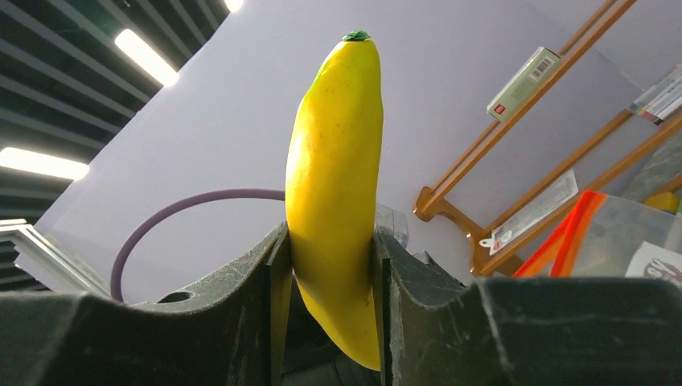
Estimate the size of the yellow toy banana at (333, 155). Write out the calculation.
Actual size: about 11.0 cm
Endpoints: (332, 340), (334, 46)
Apparent size = sqrt((334 - 332)^2 + (340 - 46)^2) = 294 px
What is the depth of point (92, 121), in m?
2.850
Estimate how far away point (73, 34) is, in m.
2.413
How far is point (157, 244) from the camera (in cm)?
74.3
